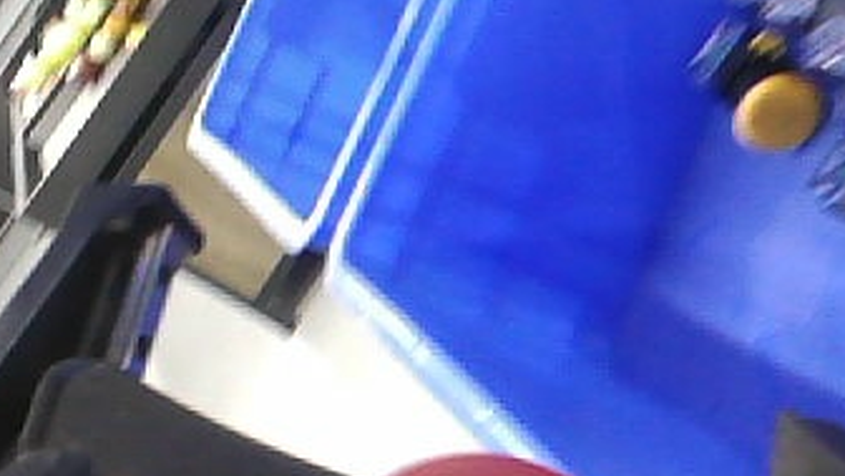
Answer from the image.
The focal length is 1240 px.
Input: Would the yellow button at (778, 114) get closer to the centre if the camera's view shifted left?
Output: No
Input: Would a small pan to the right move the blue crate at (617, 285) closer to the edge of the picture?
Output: No
